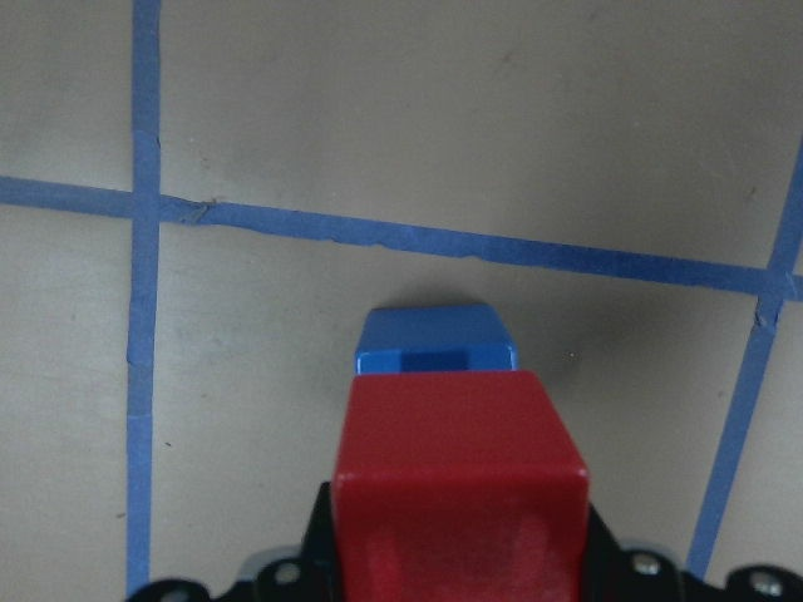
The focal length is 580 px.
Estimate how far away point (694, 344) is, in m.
0.226
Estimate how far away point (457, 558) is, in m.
0.118
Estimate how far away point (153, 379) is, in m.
0.231
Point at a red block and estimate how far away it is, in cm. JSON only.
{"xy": [456, 464], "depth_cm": 11.5}
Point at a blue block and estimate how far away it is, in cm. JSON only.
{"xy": [432, 341], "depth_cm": 18.2}
